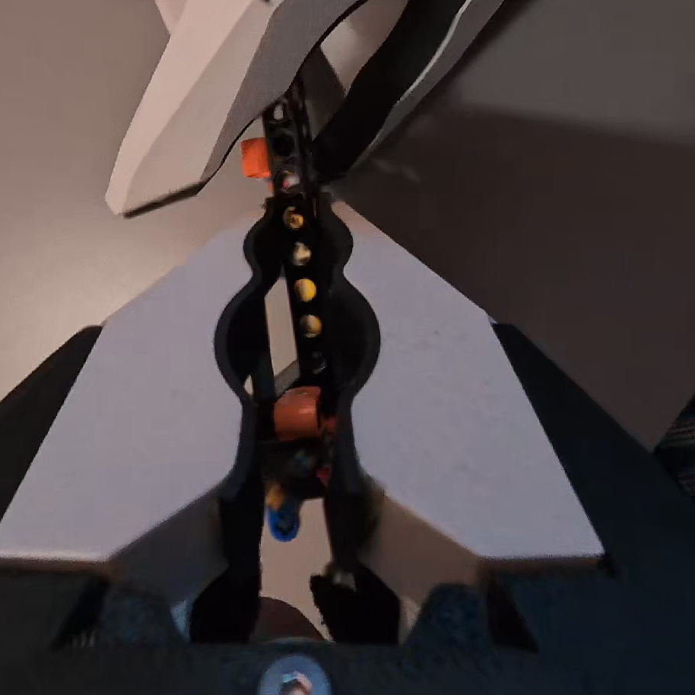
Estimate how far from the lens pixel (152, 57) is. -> 7.7 inches
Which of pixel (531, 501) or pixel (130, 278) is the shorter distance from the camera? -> pixel (531, 501)
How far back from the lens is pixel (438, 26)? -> 6.0 inches
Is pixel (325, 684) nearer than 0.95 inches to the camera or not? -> no
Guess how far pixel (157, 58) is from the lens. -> 7.7 inches
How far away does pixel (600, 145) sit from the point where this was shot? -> 7.7 inches
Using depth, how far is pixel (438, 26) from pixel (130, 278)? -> 5.3 inches
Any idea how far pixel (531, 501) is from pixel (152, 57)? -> 7.5 inches
